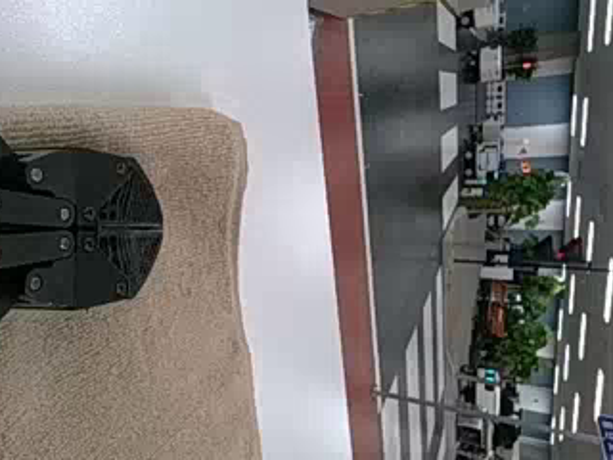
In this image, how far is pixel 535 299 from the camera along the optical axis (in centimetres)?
763.1

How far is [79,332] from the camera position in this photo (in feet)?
0.676

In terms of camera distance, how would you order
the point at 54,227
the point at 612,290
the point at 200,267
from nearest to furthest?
the point at 54,227 < the point at 200,267 < the point at 612,290

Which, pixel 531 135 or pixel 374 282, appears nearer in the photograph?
pixel 374 282

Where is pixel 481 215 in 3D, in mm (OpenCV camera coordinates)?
(3431, -282, 8163)

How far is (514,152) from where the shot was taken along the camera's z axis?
7.846 metres

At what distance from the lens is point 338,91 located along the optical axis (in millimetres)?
2519

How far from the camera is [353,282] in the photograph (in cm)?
278.9

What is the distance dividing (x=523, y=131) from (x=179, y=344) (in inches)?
346.80

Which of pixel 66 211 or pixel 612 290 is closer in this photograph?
pixel 66 211

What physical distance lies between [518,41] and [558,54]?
2.404 ft

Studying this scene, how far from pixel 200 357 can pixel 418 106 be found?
15.813 ft

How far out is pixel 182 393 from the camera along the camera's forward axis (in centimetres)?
26.2

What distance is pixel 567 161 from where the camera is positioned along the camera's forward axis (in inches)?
296.99

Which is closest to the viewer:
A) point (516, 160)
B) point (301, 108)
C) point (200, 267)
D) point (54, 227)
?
point (54, 227)

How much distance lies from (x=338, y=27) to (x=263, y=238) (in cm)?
249.9

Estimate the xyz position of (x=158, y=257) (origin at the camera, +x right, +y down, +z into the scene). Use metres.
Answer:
(-0.088, 0.016, 0.243)

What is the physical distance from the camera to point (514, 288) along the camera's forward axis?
300.09 inches

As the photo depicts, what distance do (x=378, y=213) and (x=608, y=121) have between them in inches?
226.17

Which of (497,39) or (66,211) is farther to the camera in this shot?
(497,39)

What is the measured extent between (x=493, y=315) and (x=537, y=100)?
4.061m

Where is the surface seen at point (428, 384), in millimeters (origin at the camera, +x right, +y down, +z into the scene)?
(1523, 1938, 5218)

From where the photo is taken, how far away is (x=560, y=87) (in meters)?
7.486
